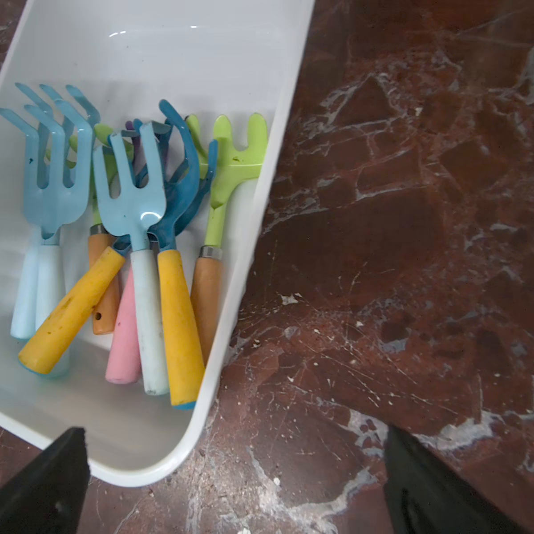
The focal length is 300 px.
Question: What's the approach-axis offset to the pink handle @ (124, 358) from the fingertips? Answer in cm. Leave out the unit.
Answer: 11.4

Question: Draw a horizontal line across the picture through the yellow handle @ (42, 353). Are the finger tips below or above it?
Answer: below

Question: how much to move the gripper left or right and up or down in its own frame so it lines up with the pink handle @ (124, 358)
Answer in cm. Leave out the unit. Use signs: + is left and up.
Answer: [8.4, -7.2]

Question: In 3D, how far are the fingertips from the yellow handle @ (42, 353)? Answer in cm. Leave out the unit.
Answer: 18.6

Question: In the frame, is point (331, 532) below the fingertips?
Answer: yes

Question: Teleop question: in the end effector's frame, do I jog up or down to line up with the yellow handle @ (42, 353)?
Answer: down

